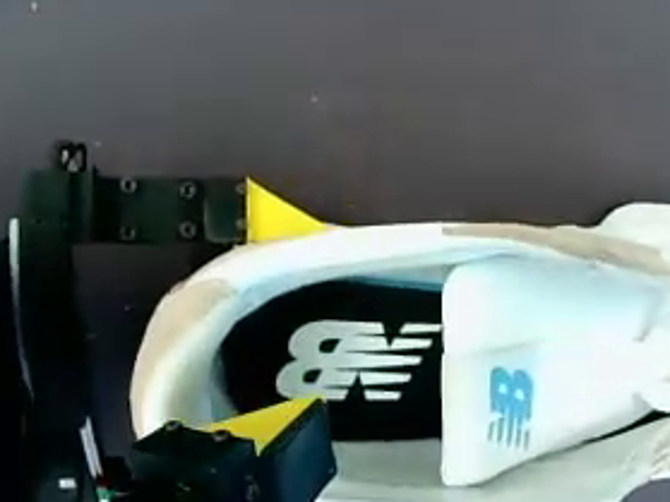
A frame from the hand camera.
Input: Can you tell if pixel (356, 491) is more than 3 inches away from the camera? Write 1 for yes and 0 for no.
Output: 1
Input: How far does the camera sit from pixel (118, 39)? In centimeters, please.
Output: Approximately 22.4 centimeters.
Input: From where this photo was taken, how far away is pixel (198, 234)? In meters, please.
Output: That's 0.159 meters.
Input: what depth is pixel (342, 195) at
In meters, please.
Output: Pixel (342, 195) sits about 0.218 meters away.
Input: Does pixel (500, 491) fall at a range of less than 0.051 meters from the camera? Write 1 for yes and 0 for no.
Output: 0
